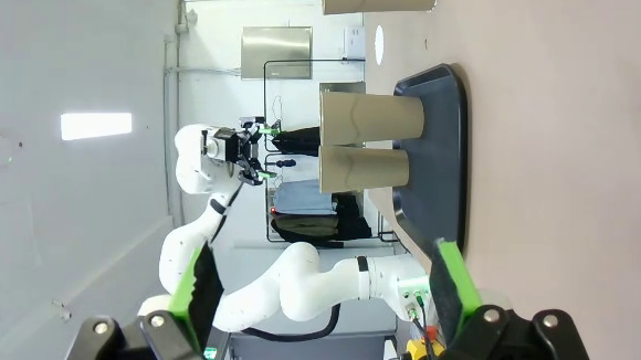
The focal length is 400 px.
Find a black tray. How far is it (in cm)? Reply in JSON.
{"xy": [430, 204], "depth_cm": 56.0}
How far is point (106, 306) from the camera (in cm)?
259.1
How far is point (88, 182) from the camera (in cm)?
254.1
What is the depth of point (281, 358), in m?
4.49
